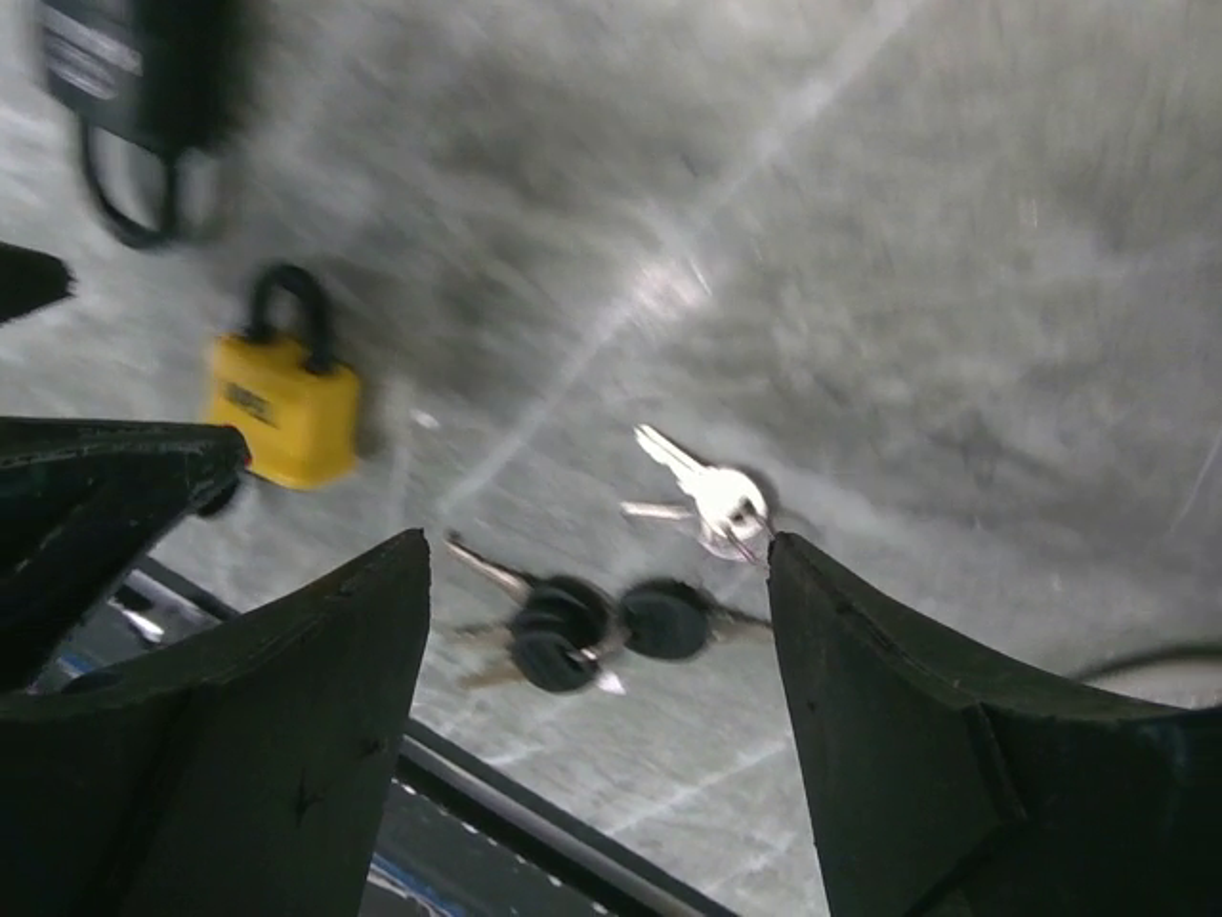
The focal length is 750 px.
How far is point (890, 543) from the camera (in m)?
0.195
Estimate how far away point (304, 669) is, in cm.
9.1
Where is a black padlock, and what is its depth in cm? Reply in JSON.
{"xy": [134, 67], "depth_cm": 19.4}
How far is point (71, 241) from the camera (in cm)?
26.6
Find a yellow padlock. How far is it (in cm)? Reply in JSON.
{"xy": [281, 390], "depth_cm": 21.9}
